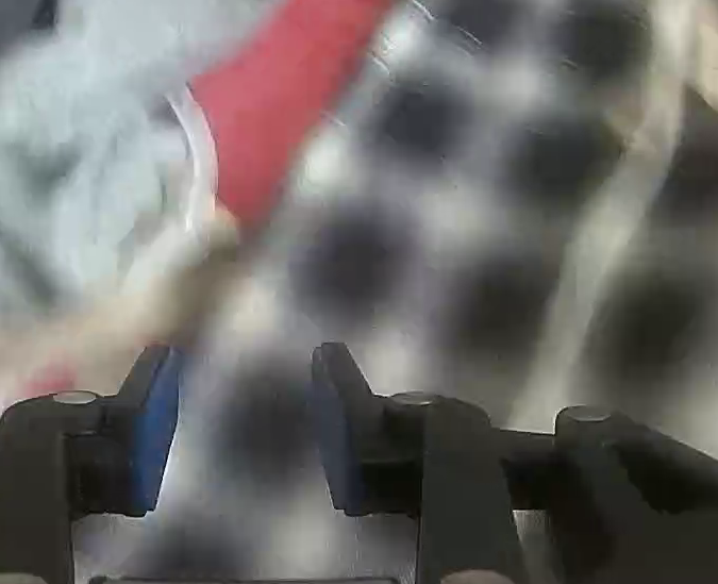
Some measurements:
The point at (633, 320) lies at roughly 24 cm from the camera.
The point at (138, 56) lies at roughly 29 cm from the camera.
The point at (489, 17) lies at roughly 31 cm from the camera.
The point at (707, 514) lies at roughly 7 cm from the camera.
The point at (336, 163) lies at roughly 30 cm from the camera.
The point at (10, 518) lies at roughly 7 cm from the camera.
